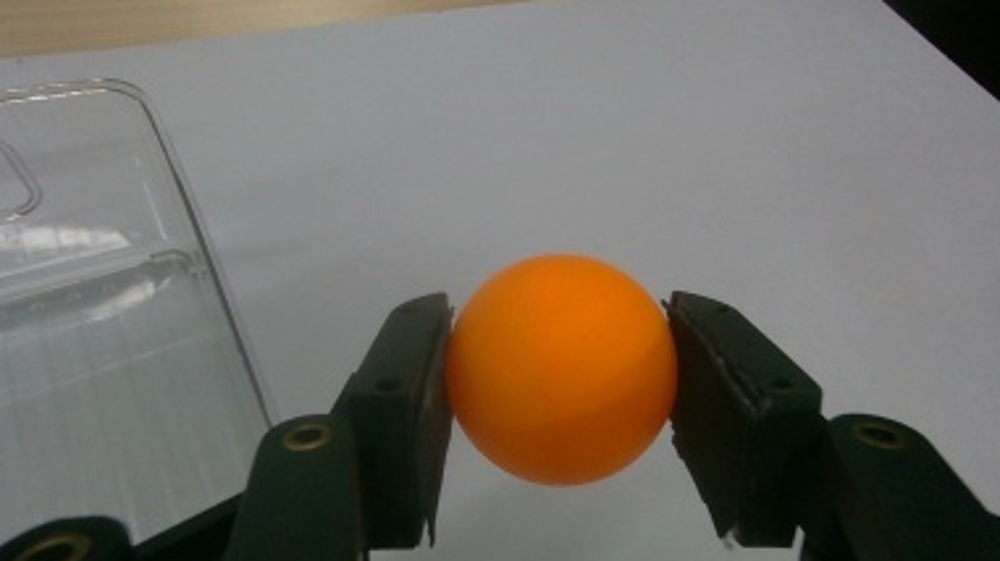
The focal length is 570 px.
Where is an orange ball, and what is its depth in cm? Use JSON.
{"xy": [560, 352], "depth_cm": 7.5}
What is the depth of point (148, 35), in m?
0.290
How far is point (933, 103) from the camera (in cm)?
41.6
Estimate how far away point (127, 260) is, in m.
0.208
